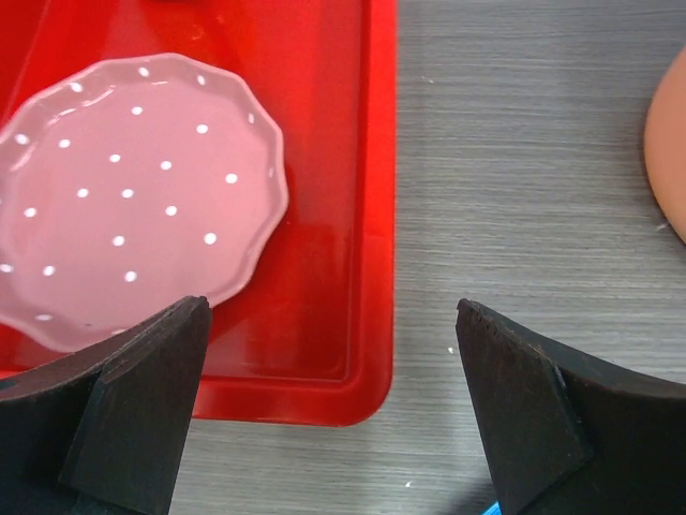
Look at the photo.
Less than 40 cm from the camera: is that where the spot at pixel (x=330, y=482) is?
Yes.
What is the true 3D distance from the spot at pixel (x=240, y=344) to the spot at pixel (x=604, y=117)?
About 27.8 cm.
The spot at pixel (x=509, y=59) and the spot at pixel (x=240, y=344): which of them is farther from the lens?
The spot at pixel (x=509, y=59).
